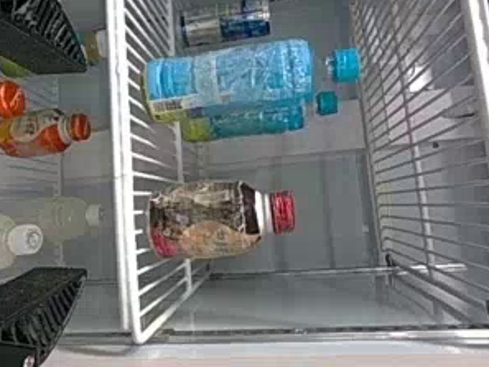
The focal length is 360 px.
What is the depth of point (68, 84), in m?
0.668
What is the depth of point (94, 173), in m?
0.647
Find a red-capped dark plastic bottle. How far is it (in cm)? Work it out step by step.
Position in the image: (204, 219)
Edges: (149, 220), (293, 220)
Apparent span = 293 − 149 = 144 px
True span ≈ 12.6 cm
Distance = focal length × true span / apparent span = 360 × 12.6 / 144 = 31.5 cm
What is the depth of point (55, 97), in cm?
66.3
